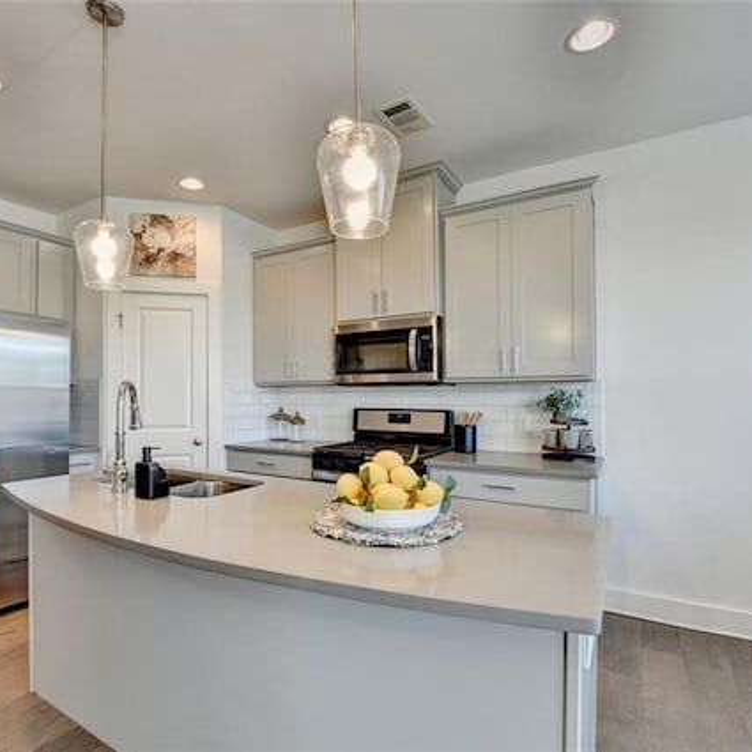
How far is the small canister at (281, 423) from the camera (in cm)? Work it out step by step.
Opposite edges: (278, 406), (281, 441)
Real size: about 28.4 cm
Apparent size = sqrt((281 - 278)^2 + (441 - 406)^2) = 35 px
Focal length: about 520 px
Depth = focal length * real size / apparent size = 520 * 28.4 / 35 = 421.9 cm
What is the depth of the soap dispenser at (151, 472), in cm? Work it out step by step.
Opposite edges: (151, 446), (151, 499)
Real size: about 19.4 cm
Apparent size = 499 - 446 = 53 px
Depth = focal length * real size / apparent size = 520 * 19.4 / 53 = 190.3 cm
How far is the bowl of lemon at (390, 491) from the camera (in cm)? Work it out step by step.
Opposite edges: (334, 491), (446, 491)
Real size: about 29.3 cm
Apparent size = 446 - 334 = 112 px
Depth = focal length * real size / apparent size = 520 * 29.3 / 112 = 136.0 cm
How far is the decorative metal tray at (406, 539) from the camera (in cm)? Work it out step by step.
Opposite edges: (311, 523), (461, 531)
Real size: about 39.0 cm
Apparent size = sqrt((461 - 311)^2 + (531 - 523)^2) = 150 px
Depth = focal length * real size / apparent size = 520 * 39.0 / 150 = 135.2 cm
